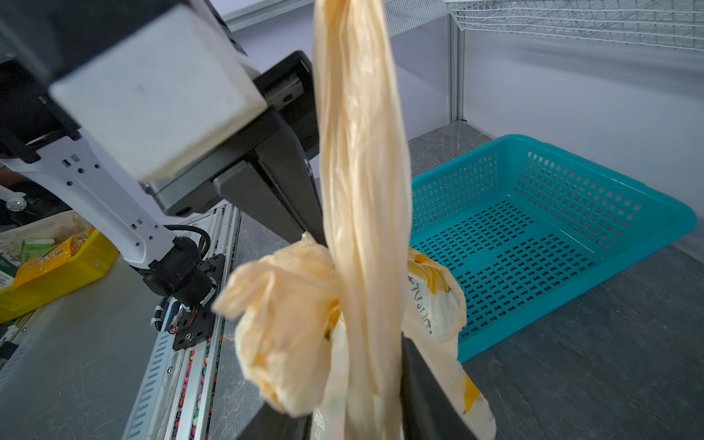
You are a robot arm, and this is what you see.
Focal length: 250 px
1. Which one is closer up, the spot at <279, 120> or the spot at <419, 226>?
The spot at <279, 120>
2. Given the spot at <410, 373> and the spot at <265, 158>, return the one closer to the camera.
The spot at <410, 373>
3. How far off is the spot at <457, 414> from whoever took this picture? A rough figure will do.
About 6 centimetres
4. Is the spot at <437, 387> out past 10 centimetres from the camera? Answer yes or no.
No
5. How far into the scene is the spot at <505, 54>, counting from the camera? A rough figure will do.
About 55 centimetres
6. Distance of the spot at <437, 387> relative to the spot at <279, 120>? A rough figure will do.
About 12 centimetres
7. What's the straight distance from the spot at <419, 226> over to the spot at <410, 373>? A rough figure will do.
About 42 centimetres
